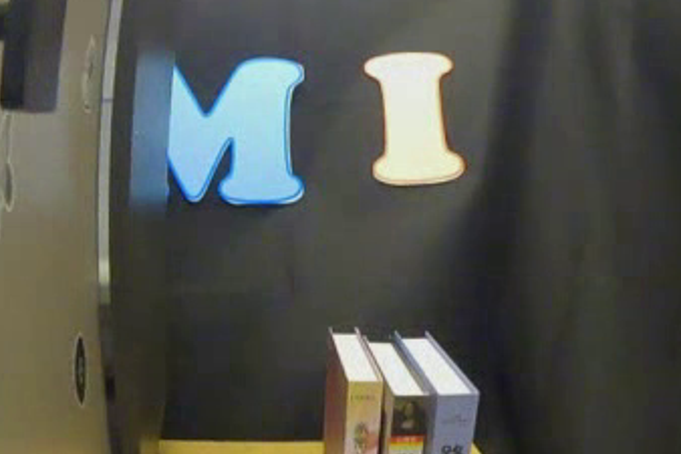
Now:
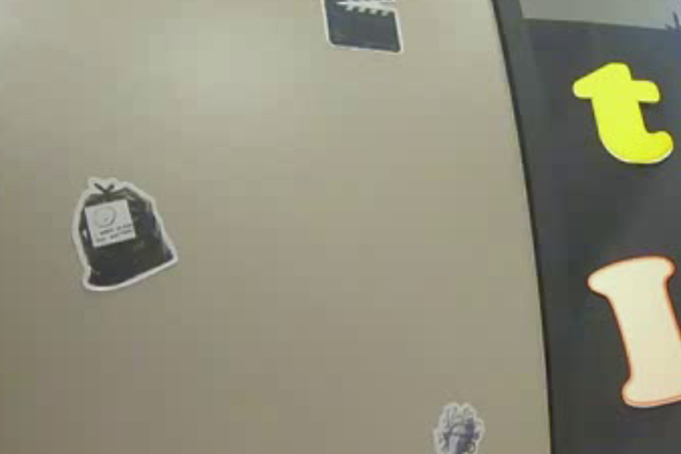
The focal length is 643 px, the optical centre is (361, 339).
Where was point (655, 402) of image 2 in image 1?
[404, 181]
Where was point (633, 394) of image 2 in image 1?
[383, 170]
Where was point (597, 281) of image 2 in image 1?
[372, 66]
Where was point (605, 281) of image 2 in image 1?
[380, 67]
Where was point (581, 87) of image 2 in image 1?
out of view
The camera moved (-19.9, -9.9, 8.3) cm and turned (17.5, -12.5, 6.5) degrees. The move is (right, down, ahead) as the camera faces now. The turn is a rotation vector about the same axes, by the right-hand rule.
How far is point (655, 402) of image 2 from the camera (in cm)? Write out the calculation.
Match in image 1: (404, 181)
Lens distortion: too large to triangulate
Estimated depth ≈ 97.3 cm
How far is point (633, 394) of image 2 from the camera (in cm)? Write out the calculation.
Match in image 1: (383, 170)
Lens distortion: too large to triangulate
Estimated depth ≈ 97.8 cm
